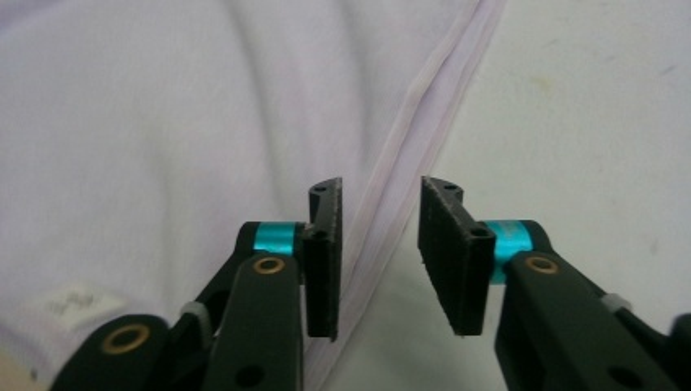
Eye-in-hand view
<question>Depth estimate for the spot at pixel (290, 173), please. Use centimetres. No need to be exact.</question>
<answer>15</answer>
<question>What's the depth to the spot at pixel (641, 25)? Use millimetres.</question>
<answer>176</answer>
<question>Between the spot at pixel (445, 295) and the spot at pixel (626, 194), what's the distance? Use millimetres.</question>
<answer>92</answer>
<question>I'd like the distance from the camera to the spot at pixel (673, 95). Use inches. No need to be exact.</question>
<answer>6</answer>
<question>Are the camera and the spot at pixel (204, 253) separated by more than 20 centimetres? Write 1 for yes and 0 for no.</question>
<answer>0</answer>
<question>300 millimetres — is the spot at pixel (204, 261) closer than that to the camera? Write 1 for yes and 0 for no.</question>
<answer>1</answer>
